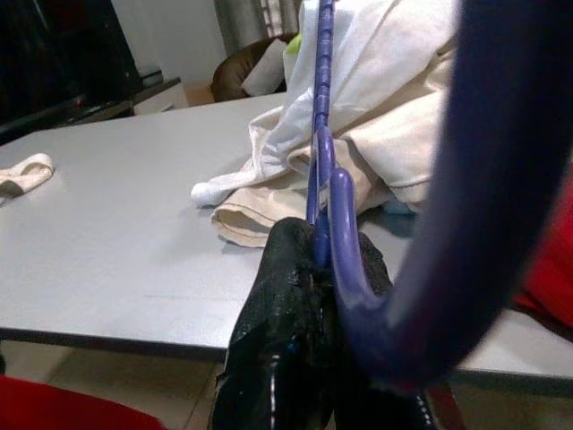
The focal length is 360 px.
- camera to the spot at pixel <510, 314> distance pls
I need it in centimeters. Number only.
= 21.1
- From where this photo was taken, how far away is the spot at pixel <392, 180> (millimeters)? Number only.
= 237
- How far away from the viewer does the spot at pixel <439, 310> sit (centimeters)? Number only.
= 6.4
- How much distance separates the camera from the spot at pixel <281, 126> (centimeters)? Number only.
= 28.0
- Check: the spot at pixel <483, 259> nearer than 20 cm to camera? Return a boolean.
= true
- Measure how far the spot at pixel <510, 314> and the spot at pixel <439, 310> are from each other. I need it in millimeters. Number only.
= 186
